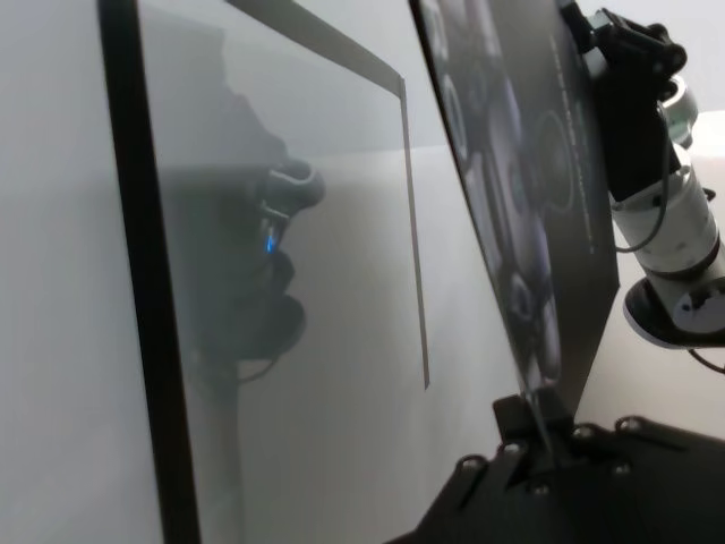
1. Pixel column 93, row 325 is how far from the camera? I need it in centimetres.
23.0 centimetres, roughly.
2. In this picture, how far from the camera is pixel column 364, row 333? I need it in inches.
Maybe 17.9 inches.
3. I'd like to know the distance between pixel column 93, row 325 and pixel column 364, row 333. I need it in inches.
About 9.5 inches apart.
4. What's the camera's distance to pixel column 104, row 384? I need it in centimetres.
23.5 centimetres, roughly.
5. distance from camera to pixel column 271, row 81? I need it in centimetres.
34.7 centimetres or so.
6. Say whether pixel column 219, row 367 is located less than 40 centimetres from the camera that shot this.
yes
